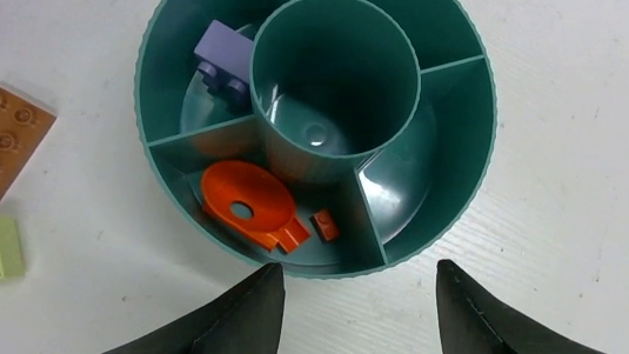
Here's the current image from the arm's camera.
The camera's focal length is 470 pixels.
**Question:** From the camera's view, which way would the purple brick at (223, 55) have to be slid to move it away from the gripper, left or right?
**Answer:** Left.

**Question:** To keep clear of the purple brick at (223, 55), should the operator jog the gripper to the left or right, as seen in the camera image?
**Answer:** Right.

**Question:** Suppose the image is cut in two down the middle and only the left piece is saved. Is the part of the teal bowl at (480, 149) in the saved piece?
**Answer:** No.

